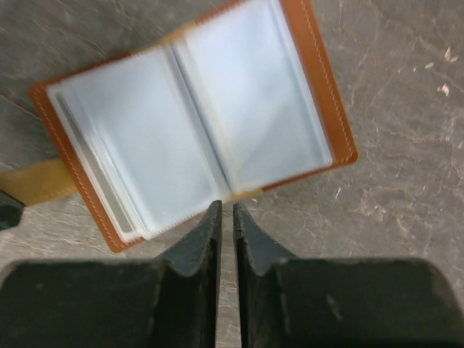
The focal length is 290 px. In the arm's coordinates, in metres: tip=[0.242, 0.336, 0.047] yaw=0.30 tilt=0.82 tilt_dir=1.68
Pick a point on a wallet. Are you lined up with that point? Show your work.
Wallet: pixel (225, 112)
Where the gripper would land if lowered straight down: (220, 202)
Error right in the picture ≈ 0.003 m
Error up in the picture ≈ 0.053 m
Picture right, in the arm's axes = (cos(yaw), sin(yaw)) = (cos(0.30), sin(0.30)) = (0.955, 0.296)
Picture up, in the arm's axes = (-sin(yaw), cos(yaw)) = (-0.296, 0.955)
Move = error right · picture right + error up · picture up = 0.003 · (0.955, 0.296) + 0.053 · (-0.296, 0.955) = (-0.013, 0.052) m
Goal = tip + move = (0.242, 0.336) + (-0.013, 0.052) = (0.229, 0.388) m
Distance to move = √((-0.013)² + 0.052²) = 0.054 m
Lined up (within 0.02 m)? 0.054 ≥ 0.02, so no
